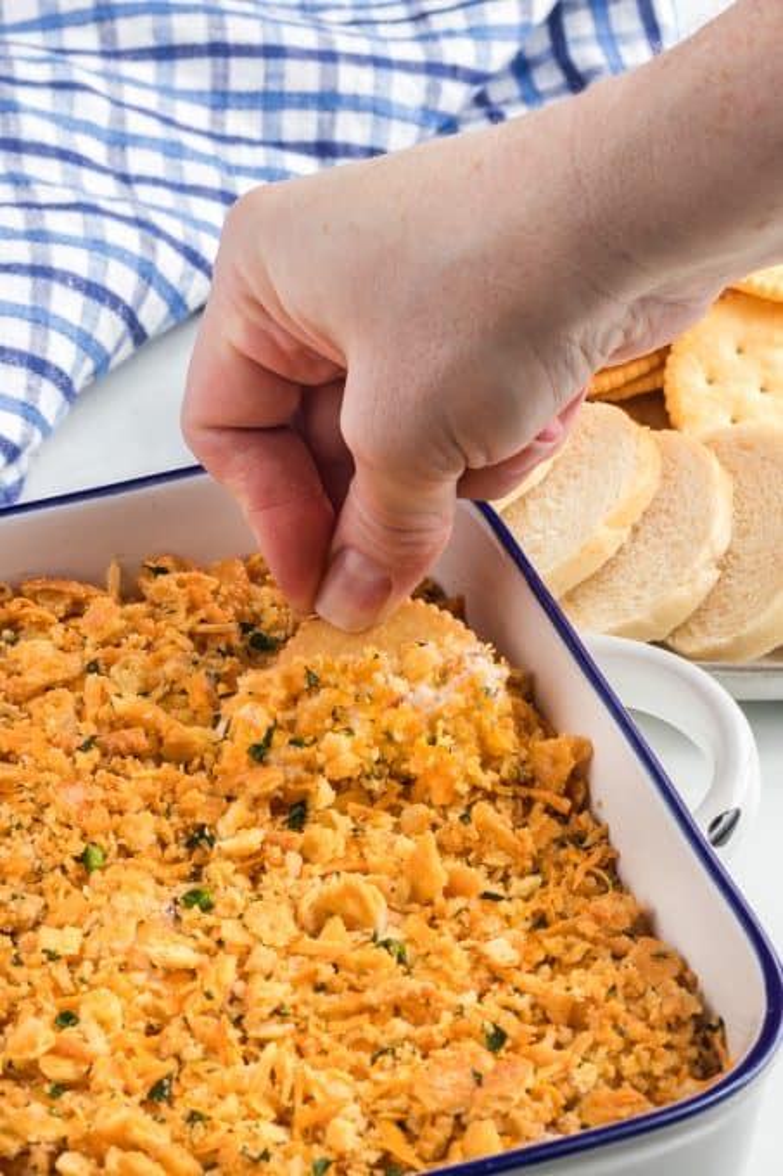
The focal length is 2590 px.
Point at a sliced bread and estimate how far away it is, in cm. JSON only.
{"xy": [662, 550], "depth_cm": 67.8}
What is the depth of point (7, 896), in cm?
51.2
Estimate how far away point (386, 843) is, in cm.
52.3
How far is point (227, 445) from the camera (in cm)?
58.0
